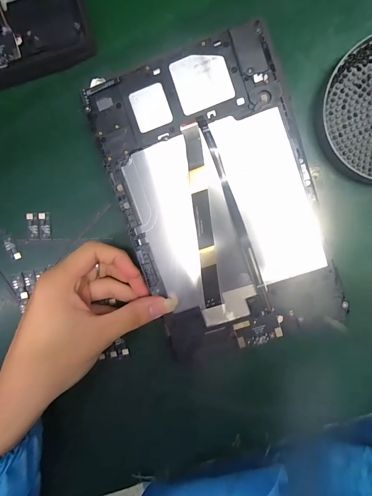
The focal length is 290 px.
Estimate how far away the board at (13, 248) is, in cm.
28.2
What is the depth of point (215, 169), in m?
0.228
